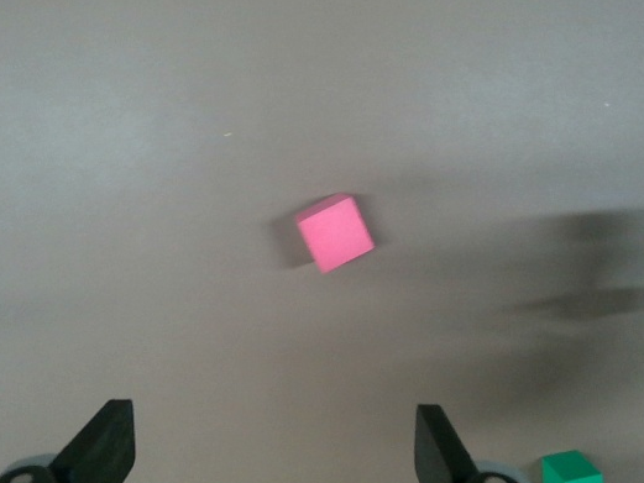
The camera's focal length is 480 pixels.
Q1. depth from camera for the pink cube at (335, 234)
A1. I'd say 489mm.

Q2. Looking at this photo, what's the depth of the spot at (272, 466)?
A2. Approximately 594mm.

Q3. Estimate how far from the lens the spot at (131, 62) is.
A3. It's about 490mm away.

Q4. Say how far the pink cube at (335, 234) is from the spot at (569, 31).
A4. Just about 348mm.

